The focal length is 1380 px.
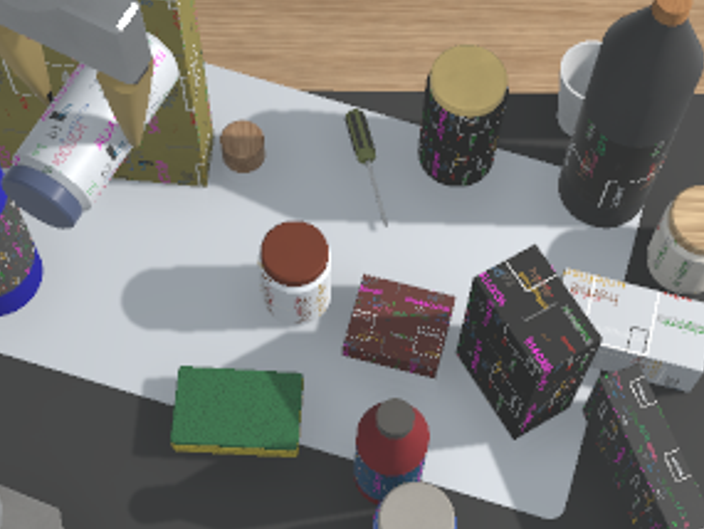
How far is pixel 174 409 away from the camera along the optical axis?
4.004 ft

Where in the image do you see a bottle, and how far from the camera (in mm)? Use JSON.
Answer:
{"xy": [631, 110], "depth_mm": 1145}

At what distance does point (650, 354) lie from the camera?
1219mm

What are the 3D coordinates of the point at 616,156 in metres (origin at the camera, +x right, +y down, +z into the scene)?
(0.235, -0.096, 1.214)

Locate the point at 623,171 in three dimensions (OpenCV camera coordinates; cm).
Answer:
(24.6, -8.4, 123.2)

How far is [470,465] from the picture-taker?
4.029 feet

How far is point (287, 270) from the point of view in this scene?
1199 mm

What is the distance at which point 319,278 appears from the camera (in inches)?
47.85

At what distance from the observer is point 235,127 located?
1.336 m

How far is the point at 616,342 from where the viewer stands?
1223 mm

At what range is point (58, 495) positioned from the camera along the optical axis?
3.979ft
